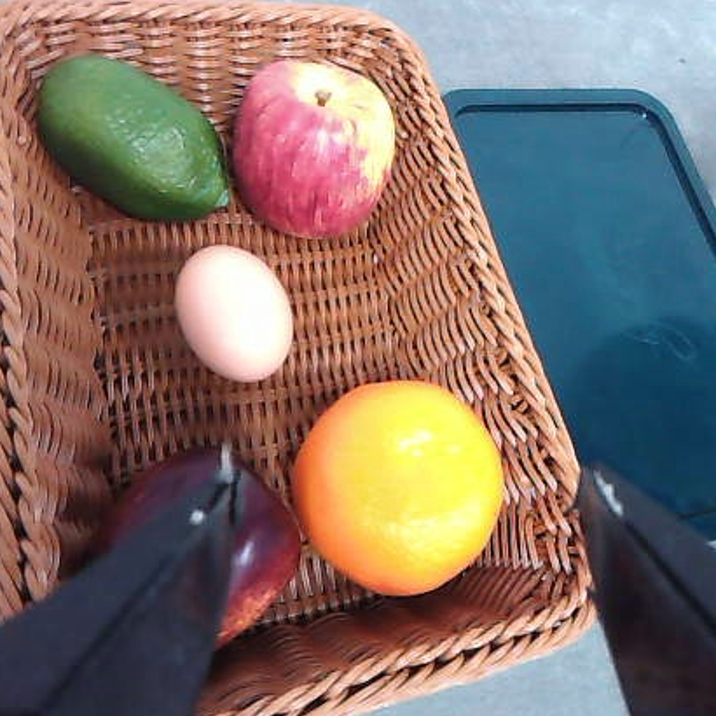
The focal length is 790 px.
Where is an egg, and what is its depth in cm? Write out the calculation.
Position in the image: (231, 301)
Edge pixels: (194, 253), (273, 372)
Size in pixels = √((273 − 194)² + (372 − 253)²) = 143 px
Physical size ≈ 5.9 cm
Distance from the camera = focal length × physical size / size in pixels = 790 × 5.9 / 143 = 32.6 cm
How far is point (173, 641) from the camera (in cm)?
9.7
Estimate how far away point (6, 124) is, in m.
0.310
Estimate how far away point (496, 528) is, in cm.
31.3
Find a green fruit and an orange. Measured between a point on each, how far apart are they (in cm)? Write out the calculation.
Green fruit: at (123, 131), depth ≈ 31.9 cm
Orange: at (399, 484), depth ≈ 27.2 cm
Difference in the image plane ≈ 17.2 cm
Depth difference = 31.9 − 27.2 = 4.7 cm
Straight-line distance = √(difference in the image plane² + depth difference²) = √(17.2² + 4.7²) = 17.8 cm
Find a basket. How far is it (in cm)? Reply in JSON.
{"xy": [100, 393], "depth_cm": 31.5}
